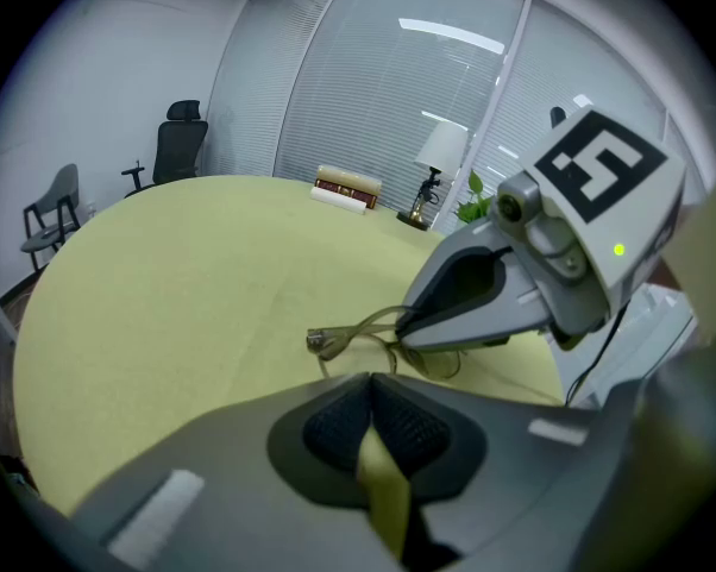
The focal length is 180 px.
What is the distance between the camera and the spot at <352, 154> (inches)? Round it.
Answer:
Depth: 32 in.
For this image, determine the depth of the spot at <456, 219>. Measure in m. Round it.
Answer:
Maybe 0.78 m.
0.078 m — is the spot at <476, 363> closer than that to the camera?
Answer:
No.
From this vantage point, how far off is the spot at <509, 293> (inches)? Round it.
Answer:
Somewhere near 3 in.
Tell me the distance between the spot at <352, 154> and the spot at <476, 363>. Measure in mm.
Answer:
They're about 1029 mm apart.
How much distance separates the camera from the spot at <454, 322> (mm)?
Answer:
The camera is 108 mm from the spot at <454, 322>.
